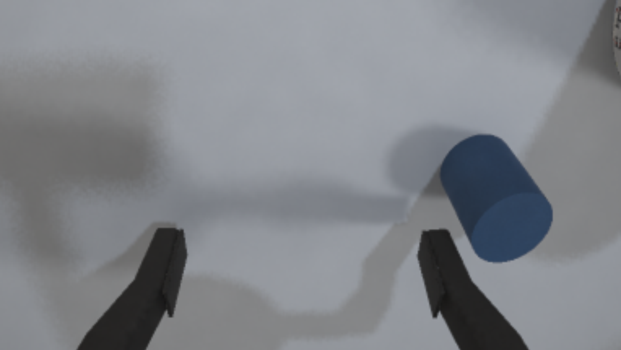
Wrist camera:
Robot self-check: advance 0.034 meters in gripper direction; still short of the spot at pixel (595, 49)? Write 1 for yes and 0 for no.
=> 0
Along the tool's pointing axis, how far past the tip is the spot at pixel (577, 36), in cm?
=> 1.9 centimeters forward.
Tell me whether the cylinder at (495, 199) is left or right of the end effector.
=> Pretty sure it's right.
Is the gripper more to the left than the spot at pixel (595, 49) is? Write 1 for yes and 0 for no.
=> 1
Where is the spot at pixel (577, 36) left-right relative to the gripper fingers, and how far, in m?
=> Estimate: 0.089 meters to the right.
